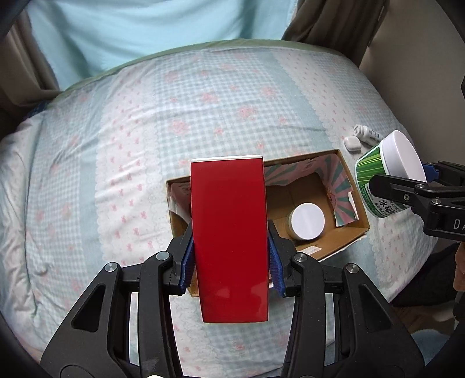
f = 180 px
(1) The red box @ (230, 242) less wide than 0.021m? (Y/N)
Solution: N
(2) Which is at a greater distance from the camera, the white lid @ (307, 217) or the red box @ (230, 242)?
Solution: white lid
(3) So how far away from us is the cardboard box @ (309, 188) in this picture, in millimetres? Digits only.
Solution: 365
